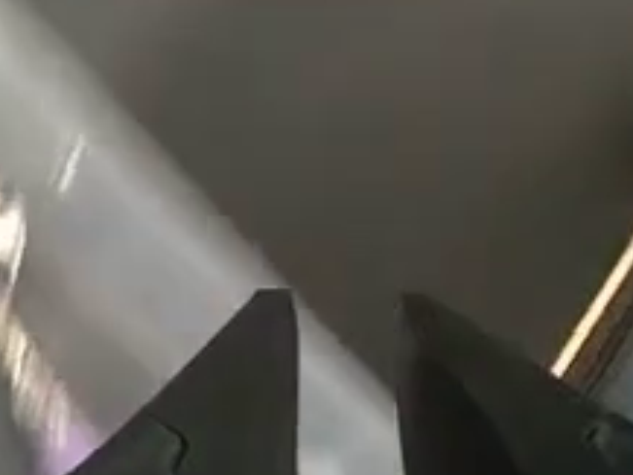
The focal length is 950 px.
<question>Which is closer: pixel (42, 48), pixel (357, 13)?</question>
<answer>Pixel (42, 48).</answer>
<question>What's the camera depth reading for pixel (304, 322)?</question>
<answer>28.8 centimeters.</answer>
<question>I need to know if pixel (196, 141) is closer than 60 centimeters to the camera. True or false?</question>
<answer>True.</answer>
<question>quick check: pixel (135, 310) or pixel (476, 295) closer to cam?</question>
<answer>Pixel (135, 310).</answer>
